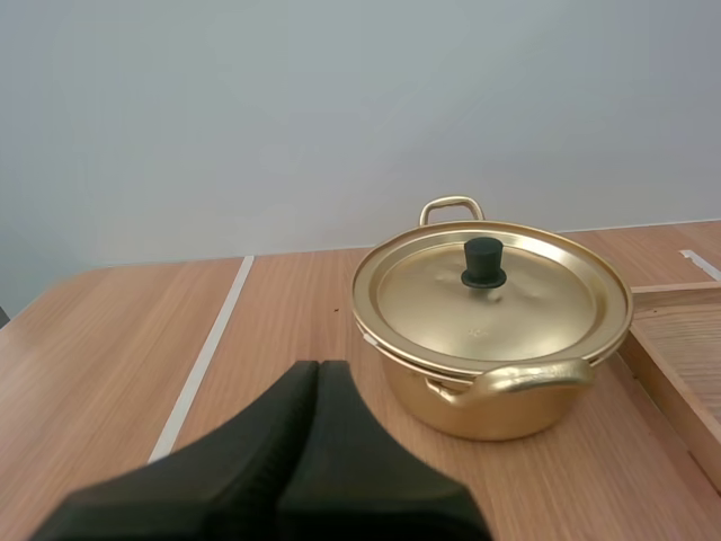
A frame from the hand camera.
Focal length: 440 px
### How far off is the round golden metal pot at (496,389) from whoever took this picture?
roughly 19.3 centimeters

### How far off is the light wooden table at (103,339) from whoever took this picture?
roughly 38.5 centimeters

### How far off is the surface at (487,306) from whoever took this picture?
roughly 25.5 centimeters

